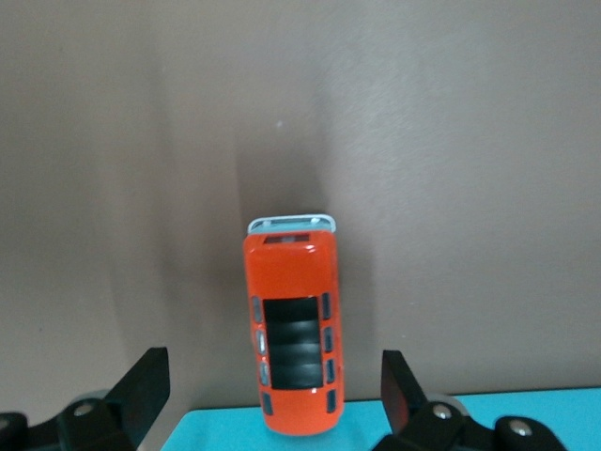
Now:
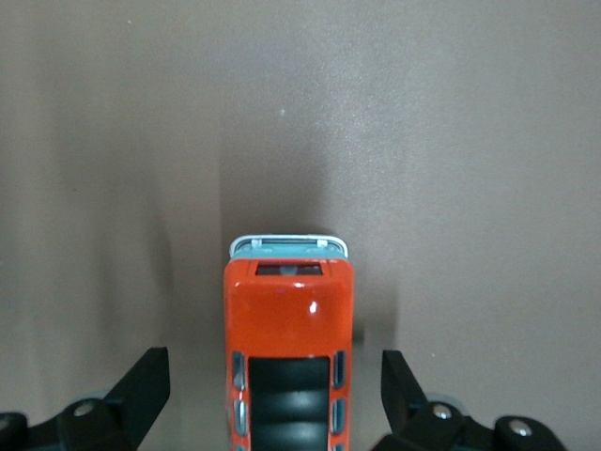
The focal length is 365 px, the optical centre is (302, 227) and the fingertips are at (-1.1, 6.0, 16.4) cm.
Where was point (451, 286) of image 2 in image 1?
[422, 249]
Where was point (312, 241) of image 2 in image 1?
[307, 219]
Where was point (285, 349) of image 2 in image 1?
[287, 293]
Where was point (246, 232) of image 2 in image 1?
[260, 215]
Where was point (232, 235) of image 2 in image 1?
[249, 219]
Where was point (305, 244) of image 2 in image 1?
[302, 222]
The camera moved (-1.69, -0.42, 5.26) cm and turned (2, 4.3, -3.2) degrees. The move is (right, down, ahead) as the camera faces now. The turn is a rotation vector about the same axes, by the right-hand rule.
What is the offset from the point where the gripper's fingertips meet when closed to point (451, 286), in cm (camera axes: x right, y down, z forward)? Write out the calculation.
Same point in image 1: (422, 249)
Lens distortion: small
Corrected for the turn = (422, 249) rotated by (-2, -4.3, 3.2) degrees = (391, 267)
Parallax in x = 391 − 451 = -60 px
Pixels from centre = 391 − 302 = 89 px
Depth = (focal length × move right − pixels from centre × move ahead) ÷ parallax = (365 × (-1.69) − 89 × 5.26) ÷ (-60) = (-616.85 − 468.14) ÷ (-60) = -1084.99 ÷ (-60) = 18.1 cm
Right of the camera = (x − centre x) × depth ÷ focal length = (451 − 302) × 18.1 ÷ 365 = 7.4 cm
Down from the camera = (y − centre y) × depth ÷ focal length = (286 − 227) × 18.1 ÷ 365 = 2.9 cm
From the fingertips = (right, down, depth) − fingertips = (7.4, 2.9, 18.1) − (-1.1, 6.0, 16.4) = (8.5, -3.1, 1.7) cm
If I closed now, would that point be between the fingertips? no
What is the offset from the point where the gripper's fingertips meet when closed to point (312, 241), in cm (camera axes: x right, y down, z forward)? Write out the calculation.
Same point in image 1: (307, 219)
Lens distortion: small
Corrected for the turn = (307, 219) rotated by (-2, -4.3, 3.2) degrees = (280, 231)
Parallax in x = 280 − 312 = -32 px
Pixels from centre = 280 − 302 = -22 px
Depth = (focal length × move right − pixels from centre × move ahead) ÷ parallax = (365 × (-1.69) − (-22) × 5.26) ÷ (-32) = (-616.85 − (-115.72)) ÷ (-32) = -501.13 ÷ (-32) = 15.7 cm
Right of the camera = (x − centre x) × depth ÷ focal length = (312 − 302) × 15.7 ÷ 365 = 0.4 cm
Down from the camera = (y − centre y) × depth ÷ focal length = (241 − 227) × 15.7 ÷ 365 = 0.6 cm
From the fingertips = (right, down, depth) − fingertips = (0.4, 0.6, 15.7) − (-1.1, 6.0, 16.4) = (1.5, -5.4, -0.7) cm
If I closed now, would that point be between the fingertips? no
